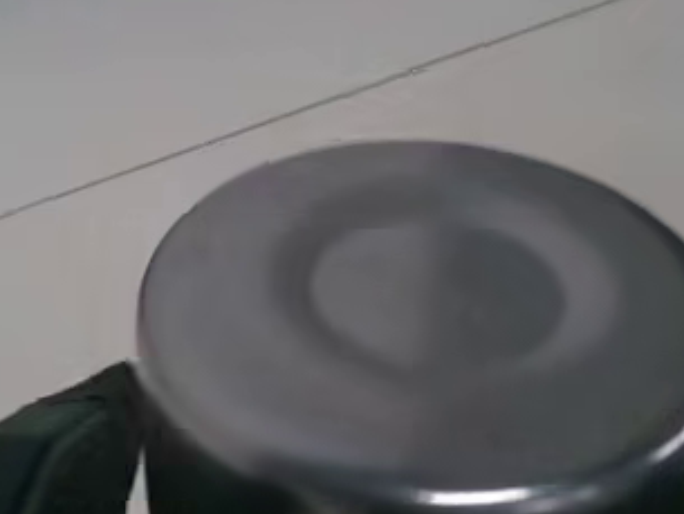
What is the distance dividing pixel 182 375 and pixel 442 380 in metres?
0.020

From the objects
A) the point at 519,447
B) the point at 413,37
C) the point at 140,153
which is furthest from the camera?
the point at 413,37

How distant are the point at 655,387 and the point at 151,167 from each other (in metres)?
0.199

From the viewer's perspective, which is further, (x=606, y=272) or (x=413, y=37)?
(x=413, y=37)

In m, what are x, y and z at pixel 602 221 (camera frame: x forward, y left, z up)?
(0.083, -0.024, 0.003)

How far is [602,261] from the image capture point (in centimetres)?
7.9

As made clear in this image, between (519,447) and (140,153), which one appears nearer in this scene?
(519,447)

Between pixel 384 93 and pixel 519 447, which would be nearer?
pixel 519 447

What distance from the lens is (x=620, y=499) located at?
0.199 feet

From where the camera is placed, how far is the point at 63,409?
0.266 ft

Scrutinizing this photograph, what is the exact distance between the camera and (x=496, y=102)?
0.918ft

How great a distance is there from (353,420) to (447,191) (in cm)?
3.2

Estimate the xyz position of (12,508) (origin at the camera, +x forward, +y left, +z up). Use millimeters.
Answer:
(65, 25, -19)

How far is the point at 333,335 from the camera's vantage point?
70mm

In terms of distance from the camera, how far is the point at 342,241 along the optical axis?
0.080 m

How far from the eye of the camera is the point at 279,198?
86 mm

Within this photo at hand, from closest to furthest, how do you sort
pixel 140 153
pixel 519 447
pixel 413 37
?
1. pixel 519 447
2. pixel 140 153
3. pixel 413 37

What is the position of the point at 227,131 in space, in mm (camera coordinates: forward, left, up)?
(264, 34, 37)

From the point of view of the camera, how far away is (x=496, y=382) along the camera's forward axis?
0.221ft

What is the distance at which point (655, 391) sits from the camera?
0.219 ft

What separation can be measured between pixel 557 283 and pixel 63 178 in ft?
0.633
